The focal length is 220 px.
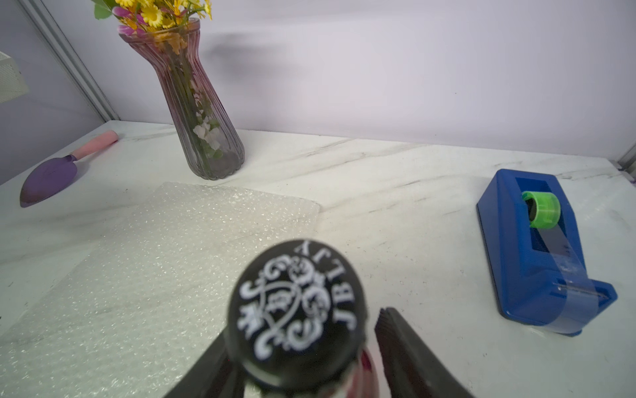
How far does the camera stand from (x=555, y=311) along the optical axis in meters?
0.189

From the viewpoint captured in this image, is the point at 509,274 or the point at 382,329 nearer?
the point at 382,329

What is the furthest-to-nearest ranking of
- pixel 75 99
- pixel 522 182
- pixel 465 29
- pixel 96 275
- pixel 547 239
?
pixel 75 99
pixel 465 29
pixel 96 275
pixel 522 182
pixel 547 239

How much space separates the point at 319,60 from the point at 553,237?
409 mm

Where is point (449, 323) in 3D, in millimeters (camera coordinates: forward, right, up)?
(227, 137, -122)

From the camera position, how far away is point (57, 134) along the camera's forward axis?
56.9cm

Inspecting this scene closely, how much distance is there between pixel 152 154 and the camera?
497mm

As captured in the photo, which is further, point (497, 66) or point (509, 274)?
point (497, 66)

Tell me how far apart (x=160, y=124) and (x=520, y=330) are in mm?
784

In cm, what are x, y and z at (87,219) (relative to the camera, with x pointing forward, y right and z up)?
(36.9, -37.5, -3.8)

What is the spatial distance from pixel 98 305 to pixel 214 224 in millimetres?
154

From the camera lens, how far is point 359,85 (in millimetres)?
428

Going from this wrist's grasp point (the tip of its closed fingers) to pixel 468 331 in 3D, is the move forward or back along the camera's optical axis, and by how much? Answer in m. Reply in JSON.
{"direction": "forward", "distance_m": 0.126}

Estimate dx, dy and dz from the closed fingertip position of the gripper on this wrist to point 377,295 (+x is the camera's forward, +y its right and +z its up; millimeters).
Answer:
(156, 70, -54)

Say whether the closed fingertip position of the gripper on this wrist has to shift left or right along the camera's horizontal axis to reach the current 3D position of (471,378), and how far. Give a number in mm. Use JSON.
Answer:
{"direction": "right", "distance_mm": 138}

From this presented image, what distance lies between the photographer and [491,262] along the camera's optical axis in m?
0.257

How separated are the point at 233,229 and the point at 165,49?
0.771 feet

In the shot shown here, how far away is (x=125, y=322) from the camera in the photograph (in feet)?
0.822

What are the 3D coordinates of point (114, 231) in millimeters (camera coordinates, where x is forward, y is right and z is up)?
(347, -312, -53)

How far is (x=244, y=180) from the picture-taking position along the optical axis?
0.409m

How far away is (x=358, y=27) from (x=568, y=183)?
402 mm

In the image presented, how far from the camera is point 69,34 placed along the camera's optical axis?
0.533 m

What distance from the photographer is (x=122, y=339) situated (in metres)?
0.238

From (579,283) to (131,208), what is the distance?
1.850ft

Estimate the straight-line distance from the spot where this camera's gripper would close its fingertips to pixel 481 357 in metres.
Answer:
0.210

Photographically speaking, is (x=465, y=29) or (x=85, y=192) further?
(x=85, y=192)

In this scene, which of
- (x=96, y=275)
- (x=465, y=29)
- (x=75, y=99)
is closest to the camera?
(x=96, y=275)
